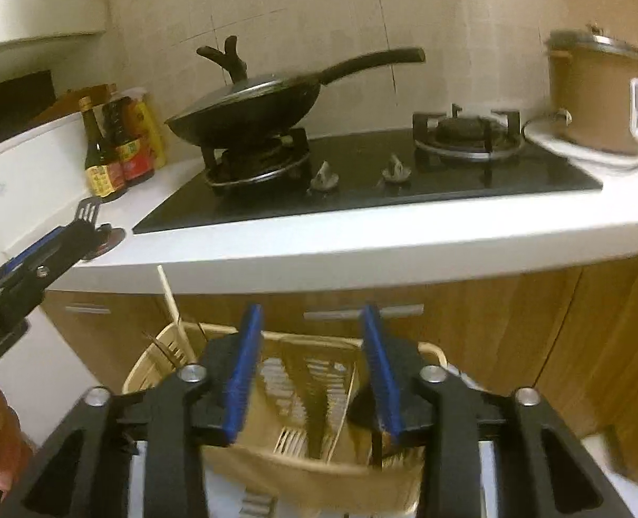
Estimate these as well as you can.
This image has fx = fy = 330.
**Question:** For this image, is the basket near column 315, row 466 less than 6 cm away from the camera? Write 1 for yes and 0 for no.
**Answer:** 0

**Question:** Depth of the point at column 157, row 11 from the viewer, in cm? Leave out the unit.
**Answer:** 64.3

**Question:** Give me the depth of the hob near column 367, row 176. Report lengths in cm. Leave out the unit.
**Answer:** 45.9

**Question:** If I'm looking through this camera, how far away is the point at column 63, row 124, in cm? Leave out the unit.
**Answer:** 57.2

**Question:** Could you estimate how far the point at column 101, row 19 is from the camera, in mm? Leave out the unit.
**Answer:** 615

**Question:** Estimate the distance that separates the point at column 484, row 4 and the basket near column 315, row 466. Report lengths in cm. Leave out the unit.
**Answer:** 95.6

